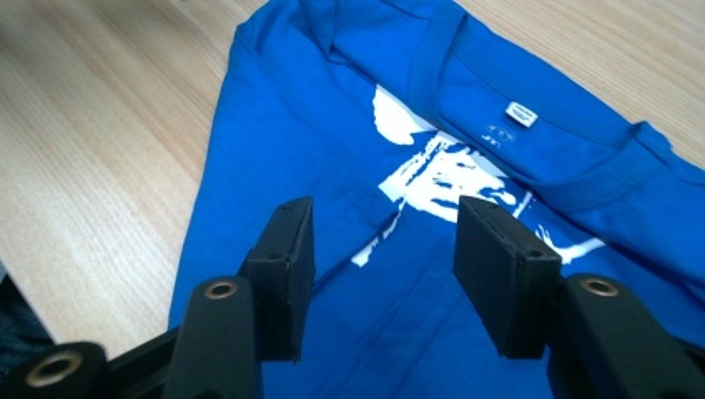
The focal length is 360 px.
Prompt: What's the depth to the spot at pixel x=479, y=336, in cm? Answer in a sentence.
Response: The spot at pixel x=479, y=336 appears at a camera distance of 15.3 cm.

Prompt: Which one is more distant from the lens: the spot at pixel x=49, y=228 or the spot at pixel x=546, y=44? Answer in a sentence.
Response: For the spot at pixel x=49, y=228 versus the spot at pixel x=546, y=44, the deeper object is the spot at pixel x=546, y=44.

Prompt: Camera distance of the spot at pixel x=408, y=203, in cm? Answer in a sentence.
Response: The distance from the camera to the spot at pixel x=408, y=203 is 17.7 cm.

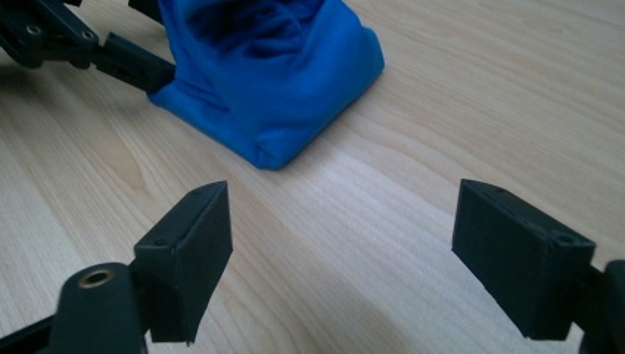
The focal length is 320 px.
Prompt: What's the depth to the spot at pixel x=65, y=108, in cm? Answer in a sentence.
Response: The spot at pixel x=65, y=108 appears at a camera distance of 19.9 cm.

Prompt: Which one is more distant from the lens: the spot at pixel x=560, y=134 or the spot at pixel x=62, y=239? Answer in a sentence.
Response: For the spot at pixel x=560, y=134 versus the spot at pixel x=62, y=239, the deeper object is the spot at pixel x=560, y=134.

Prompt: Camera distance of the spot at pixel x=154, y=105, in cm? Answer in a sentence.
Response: The distance from the camera to the spot at pixel x=154, y=105 is 20.0 cm.

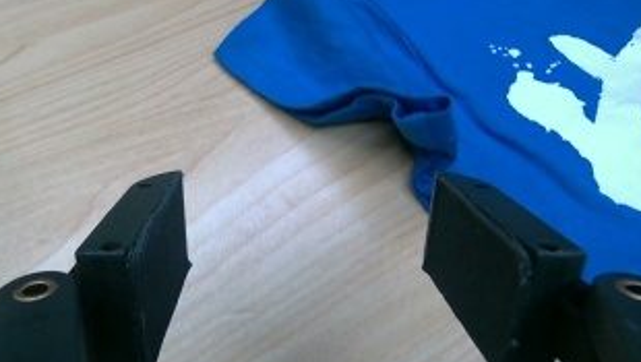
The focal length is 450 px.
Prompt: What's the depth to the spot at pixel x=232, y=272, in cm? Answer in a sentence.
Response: The spot at pixel x=232, y=272 appears at a camera distance of 15.1 cm.

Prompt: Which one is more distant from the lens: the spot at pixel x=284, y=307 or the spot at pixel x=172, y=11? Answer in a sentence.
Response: For the spot at pixel x=284, y=307 versus the spot at pixel x=172, y=11, the deeper object is the spot at pixel x=172, y=11.

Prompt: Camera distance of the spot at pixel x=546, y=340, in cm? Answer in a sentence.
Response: The distance from the camera to the spot at pixel x=546, y=340 is 8.0 cm.

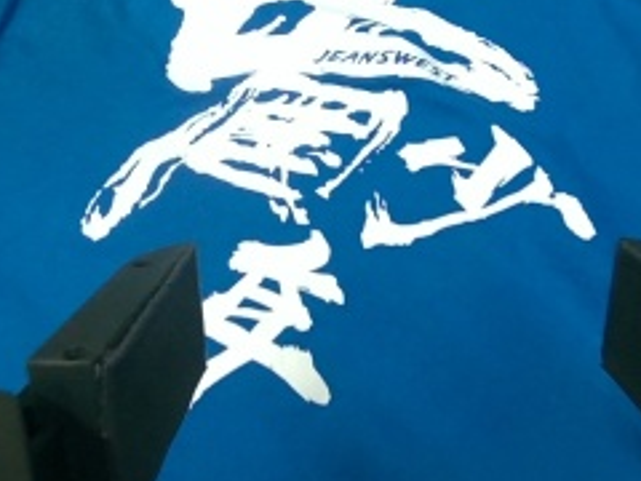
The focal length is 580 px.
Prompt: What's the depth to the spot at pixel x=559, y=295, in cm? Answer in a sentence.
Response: The spot at pixel x=559, y=295 appears at a camera distance of 17.6 cm.

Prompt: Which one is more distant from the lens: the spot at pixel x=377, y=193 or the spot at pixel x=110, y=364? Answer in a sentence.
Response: For the spot at pixel x=377, y=193 versus the spot at pixel x=110, y=364, the deeper object is the spot at pixel x=377, y=193.

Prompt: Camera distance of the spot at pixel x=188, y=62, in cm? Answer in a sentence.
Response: The distance from the camera to the spot at pixel x=188, y=62 is 22.9 cm.

